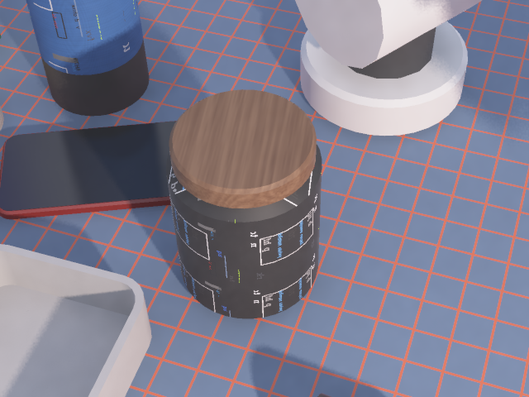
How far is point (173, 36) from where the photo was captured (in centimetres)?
73.5

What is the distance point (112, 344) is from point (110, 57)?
21.1cm

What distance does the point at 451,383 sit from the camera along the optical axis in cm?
52.2

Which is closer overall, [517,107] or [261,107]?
[261,107]

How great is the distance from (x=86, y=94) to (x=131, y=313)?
8.26 inches

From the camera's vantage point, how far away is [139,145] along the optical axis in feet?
2.109

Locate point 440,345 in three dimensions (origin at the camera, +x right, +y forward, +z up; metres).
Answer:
(0.104, 0.539, -0.087)

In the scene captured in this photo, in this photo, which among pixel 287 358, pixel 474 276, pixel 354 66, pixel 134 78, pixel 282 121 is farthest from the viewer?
pixel 134 78

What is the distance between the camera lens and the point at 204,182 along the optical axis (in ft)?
1.546

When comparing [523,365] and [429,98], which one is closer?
[523,365]

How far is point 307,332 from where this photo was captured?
1.795 feet

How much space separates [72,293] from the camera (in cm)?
55.6

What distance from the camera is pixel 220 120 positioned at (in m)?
0.501

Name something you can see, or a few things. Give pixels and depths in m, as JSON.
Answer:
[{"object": "jar", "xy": [245, 202], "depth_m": 0.472}]

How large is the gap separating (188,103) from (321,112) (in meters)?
0.100

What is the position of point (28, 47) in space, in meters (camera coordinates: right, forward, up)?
(-0.189, 0.730, 0.121)

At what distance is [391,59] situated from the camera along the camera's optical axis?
63.1cm

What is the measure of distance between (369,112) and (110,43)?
18.6 centimetres
